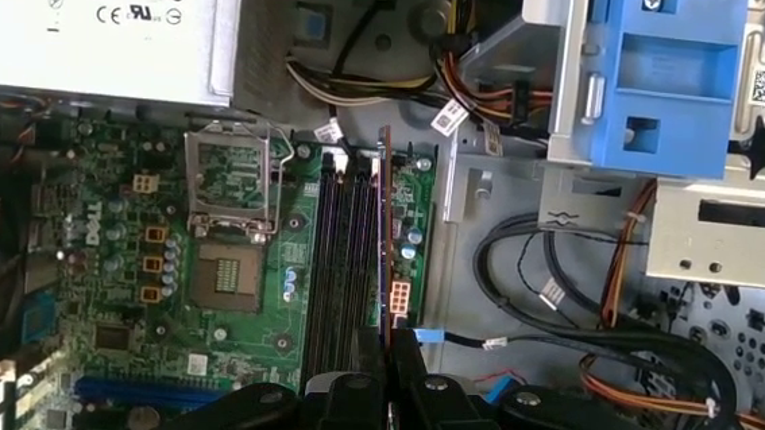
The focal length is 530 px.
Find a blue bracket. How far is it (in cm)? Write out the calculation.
Position in the image: (669, 6)
Edge pixels: (596, 30), (741, 49)
Apparent size = √((741 − 596)² + (49 − 30)²) = 146 px
True size ≈ 4.3 cm
Depth = focal length × true size ÷ apparent size = 530 × 4.3 ÷ 146 = 15.6 cm
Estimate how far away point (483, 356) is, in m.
0.343
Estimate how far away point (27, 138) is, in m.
0.287
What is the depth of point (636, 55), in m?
0.169
